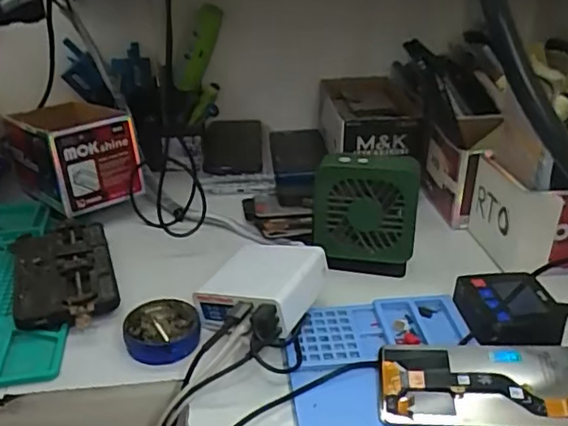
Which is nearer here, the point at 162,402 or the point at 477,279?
the point at 162,402

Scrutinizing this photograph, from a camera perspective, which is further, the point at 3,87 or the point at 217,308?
the point at 3,87

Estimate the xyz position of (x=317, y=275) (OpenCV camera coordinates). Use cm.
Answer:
(2.8, 5.4, 49.6)

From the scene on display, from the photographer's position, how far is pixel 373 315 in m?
0.49

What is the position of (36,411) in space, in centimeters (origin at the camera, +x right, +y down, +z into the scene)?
(-18.7, 15.0, 43.5)

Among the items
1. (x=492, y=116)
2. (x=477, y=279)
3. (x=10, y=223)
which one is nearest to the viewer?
(x=477, y=279)

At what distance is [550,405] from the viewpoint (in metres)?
0.39

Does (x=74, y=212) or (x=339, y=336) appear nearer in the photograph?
(x=339, y=336)

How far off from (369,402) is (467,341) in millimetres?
95

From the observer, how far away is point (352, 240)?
0.55 m

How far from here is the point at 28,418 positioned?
0.44m

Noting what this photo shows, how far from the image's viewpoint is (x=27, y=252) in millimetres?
572

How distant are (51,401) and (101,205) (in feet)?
0.84

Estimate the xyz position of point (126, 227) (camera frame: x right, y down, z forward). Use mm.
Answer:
(-170, 16, 625)

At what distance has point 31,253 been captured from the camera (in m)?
0.57

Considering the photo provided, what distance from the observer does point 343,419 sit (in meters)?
0.40

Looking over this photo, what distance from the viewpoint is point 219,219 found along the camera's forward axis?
630 millimetres

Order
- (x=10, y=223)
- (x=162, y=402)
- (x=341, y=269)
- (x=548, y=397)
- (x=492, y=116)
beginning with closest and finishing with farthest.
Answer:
(x=548, y=397)
(x=162, y=402)
(x=341, y=269)
(x=10, y=223)
(x=492, y=116)

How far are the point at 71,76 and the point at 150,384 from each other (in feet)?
1.60

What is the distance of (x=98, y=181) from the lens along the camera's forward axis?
2.006 feet

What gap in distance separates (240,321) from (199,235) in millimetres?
198

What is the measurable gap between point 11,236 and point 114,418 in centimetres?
25.9

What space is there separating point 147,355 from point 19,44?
448mm
